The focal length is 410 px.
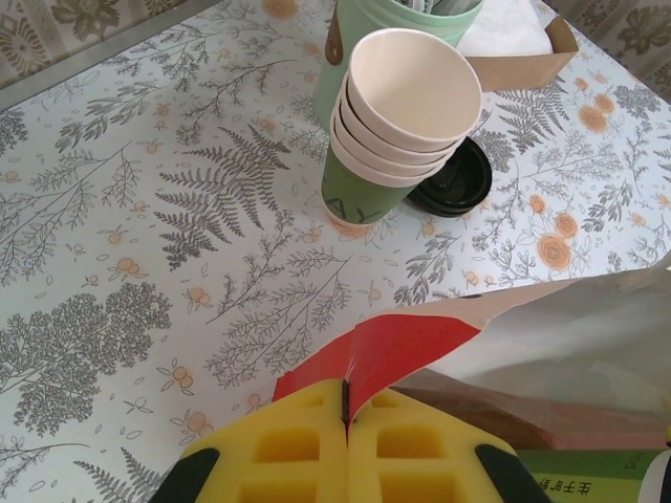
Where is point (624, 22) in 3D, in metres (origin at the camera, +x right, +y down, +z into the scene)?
(0.422, -0.340, 0.598)

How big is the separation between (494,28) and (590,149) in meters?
0.187

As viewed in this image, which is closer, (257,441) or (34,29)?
(257,441)

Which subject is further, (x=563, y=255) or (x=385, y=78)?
(x=563, y=255)

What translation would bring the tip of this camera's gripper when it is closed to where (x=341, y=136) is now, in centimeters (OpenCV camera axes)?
(0.0, -11.1, 17.8)

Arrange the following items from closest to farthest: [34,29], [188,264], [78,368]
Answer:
1. [78,368]
2. [188,264]
3. [34,29]

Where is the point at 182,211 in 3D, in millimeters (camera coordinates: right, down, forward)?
(-133, -35, 348)

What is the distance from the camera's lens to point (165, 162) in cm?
36.0

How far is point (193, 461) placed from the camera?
0.060 metres

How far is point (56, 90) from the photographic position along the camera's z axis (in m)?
0.359

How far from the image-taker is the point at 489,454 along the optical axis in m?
0.061

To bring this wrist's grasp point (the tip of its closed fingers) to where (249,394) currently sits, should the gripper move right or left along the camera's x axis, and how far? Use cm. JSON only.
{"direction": "left", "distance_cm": 7.0}

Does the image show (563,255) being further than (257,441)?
Yes

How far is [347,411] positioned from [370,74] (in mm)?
235

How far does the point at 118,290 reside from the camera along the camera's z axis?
31.3cm

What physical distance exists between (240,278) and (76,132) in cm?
19.3

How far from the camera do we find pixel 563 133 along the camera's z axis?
495 mm

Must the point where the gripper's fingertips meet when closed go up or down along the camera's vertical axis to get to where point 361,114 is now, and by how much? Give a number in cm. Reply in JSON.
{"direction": "up", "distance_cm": 11.6}

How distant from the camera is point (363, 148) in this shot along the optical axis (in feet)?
0.858

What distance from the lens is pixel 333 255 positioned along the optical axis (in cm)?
36.6

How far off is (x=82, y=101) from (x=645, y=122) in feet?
2.185

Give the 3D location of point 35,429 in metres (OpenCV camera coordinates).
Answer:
(-0.203, 0.118, 0.270)

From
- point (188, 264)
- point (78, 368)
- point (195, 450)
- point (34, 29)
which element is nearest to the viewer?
point (195, 450)

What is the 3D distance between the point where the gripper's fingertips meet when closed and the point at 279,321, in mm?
246

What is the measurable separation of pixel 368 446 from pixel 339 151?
239 mm

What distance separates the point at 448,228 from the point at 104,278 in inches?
12.08

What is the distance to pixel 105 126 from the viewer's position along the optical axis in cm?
35.9
